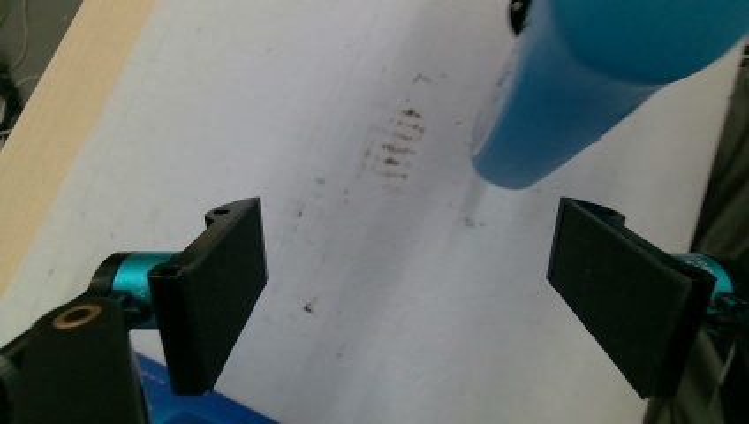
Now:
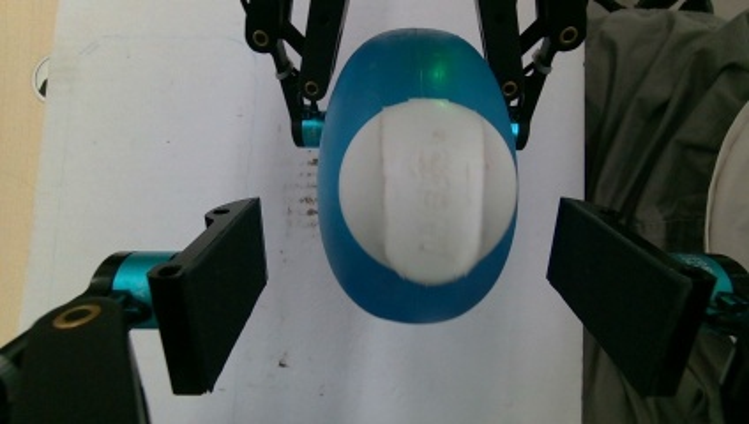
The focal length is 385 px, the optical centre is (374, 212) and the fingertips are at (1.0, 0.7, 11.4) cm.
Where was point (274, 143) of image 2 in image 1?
[374, 82]
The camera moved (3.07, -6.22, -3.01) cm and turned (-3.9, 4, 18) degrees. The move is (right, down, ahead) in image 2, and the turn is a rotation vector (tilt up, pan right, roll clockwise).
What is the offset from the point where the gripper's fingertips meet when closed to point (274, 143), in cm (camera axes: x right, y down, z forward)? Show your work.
Match in image 1: (374, 82)
Lens distortion: small
Without the rotation = (374, 82) rotated by (3.9, -4, -18) degrees = (301, 62)
Disparity in y = 62 - 143 = -81 px
Pixels from centre = 62 - 212 = -150 px
Depth = (focal length * move down - pixels from centre * move ahead) / disparity = (385 * (-6.22) - (-150) * (-3.01)) / (-81) = (-2394.7 - 451.5) / (-81) = -2846.2 / (-81) = 35.1 cm
Right of the camera = (x - centre x) * depth / focal length = (274 - 374) * 35.1 / 385 = -9.1 cm
Down from the camera = (y - centre y) * depth / focal length = (143 - 212) * 35.1 / 385 = -6.3 cm
Offset = (right, down, depth) - fingertips = (-9.1, -6.3, 35.1) - (1.0, 0.7, 11.4) = (-10.1, -7.0, 23.7) cm
Between the fingers? no
